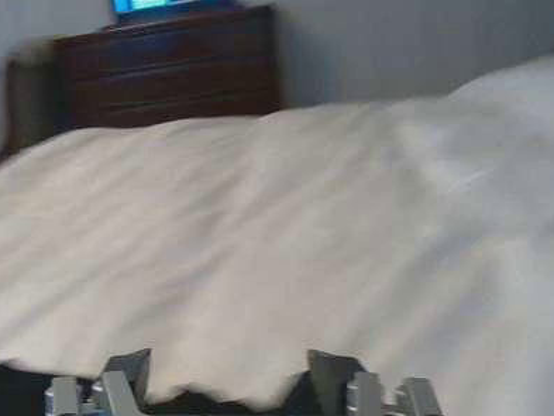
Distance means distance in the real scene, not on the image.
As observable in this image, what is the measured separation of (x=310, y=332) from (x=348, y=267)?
4.78 inches

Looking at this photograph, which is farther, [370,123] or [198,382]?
[370,123]

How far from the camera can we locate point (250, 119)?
140.9 cm

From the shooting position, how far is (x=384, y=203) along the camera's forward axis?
722 mm

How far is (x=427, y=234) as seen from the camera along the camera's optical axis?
2.016 ft

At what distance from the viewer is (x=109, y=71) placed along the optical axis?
2.823 m

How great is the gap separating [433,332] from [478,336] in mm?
33

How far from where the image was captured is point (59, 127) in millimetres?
3153

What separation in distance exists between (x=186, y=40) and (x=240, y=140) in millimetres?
1816

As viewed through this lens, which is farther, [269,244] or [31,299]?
[269,244]

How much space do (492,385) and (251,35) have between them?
2.573m

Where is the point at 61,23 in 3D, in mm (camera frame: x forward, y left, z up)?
(3190, 1273, 1095)

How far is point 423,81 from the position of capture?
3300 mm

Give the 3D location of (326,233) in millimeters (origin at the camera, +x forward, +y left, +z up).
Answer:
(650, -55, -30)

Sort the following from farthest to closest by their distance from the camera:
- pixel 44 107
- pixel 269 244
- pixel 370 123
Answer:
pixel 44 107
pixel 370 123
pixel 269 244

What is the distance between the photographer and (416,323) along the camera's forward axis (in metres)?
0.465

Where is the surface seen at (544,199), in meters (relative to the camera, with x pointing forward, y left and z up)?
(0.663, -0.298, 0.008)

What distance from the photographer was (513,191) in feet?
2.266

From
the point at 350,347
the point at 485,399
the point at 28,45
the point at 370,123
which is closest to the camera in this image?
the point at 485,399

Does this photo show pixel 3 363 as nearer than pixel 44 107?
Yes

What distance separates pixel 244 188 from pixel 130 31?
7.241ft

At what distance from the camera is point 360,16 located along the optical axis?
3.190 meters

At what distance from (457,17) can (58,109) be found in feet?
7.455
